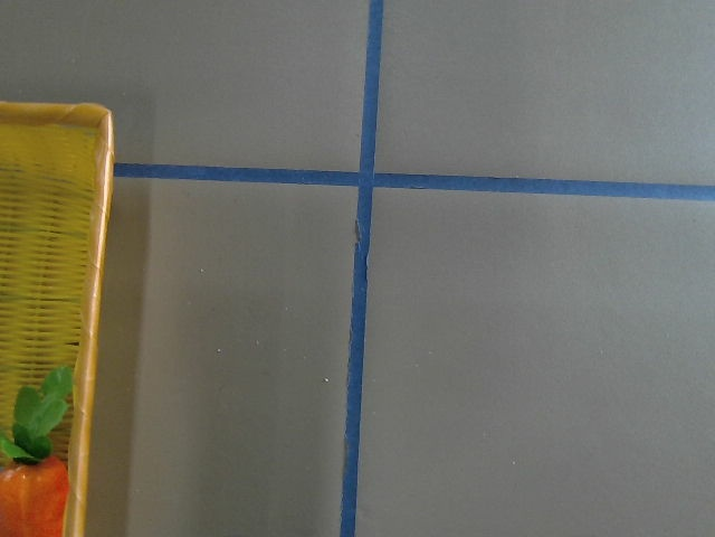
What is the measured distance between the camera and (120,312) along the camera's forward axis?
36.5cm

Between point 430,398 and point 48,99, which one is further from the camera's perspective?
point 48,99

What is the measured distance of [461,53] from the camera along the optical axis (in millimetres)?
368

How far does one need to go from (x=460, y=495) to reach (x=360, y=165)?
0.237 meters

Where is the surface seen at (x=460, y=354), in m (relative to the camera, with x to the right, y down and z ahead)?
(0.070, 0.060, 0.356)

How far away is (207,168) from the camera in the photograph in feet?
1.213

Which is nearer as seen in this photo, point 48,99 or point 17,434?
point 17,434

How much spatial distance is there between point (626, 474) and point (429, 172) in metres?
0.244

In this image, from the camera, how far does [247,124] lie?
371 mm

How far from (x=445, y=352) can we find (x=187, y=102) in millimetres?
257

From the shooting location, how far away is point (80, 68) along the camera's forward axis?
0.380m

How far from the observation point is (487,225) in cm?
36.0

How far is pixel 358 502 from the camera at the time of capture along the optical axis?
35.3cm

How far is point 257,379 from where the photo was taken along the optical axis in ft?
1.181

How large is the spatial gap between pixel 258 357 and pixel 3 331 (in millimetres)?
180

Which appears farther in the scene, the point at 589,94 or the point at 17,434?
the point at 589,94

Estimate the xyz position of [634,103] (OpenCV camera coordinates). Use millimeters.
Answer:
(192, -114, 360)

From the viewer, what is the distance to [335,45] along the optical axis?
37.3 cm

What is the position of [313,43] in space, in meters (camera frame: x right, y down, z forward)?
(-0.033, -0.162, 0.373)

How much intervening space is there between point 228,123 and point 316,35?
90 millimetres

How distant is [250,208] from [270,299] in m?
0.066
